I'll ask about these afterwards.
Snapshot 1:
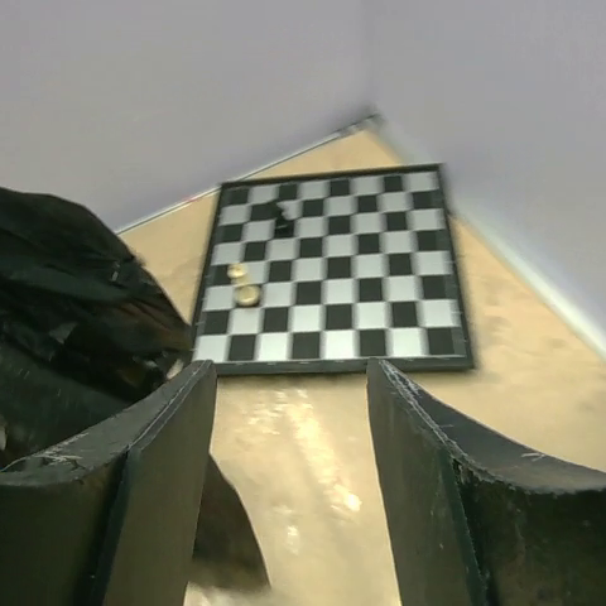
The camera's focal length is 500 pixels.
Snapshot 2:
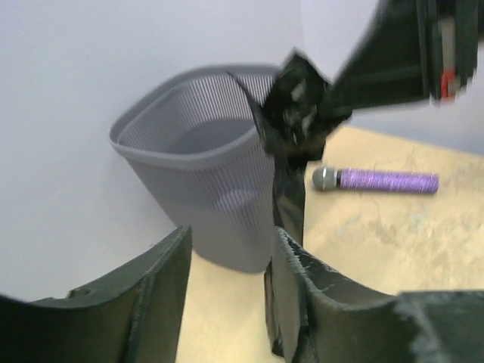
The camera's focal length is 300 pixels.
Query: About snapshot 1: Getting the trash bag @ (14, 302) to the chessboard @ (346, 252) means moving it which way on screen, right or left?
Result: Right.
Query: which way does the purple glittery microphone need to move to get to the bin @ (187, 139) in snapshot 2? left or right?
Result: Left.
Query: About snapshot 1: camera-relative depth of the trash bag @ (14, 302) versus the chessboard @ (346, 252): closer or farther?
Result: Closer.
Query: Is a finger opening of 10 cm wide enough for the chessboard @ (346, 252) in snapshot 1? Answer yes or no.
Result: No.
